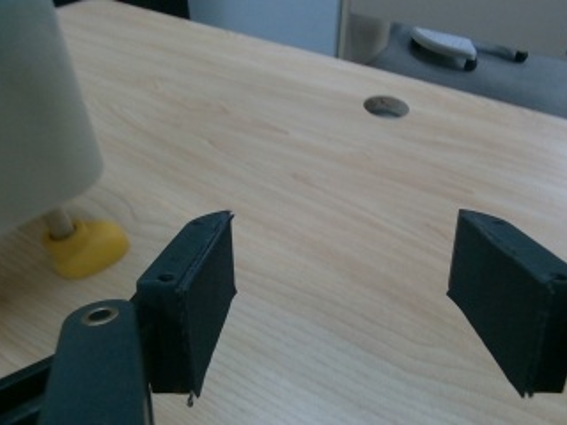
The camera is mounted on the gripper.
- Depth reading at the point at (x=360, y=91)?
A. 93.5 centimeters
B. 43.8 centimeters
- B. 43.8 centimeters
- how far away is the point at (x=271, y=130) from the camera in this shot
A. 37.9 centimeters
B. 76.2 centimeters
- A. 37.9 centimeters
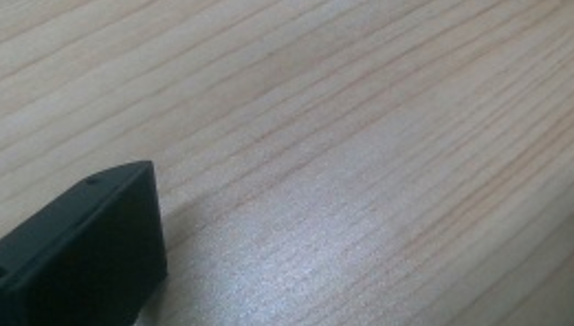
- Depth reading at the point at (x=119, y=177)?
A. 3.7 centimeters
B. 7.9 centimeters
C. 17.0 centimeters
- B. 7.9 centimeters
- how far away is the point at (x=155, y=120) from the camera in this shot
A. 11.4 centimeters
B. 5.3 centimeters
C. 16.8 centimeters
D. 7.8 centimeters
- A. 11.4 centimeters
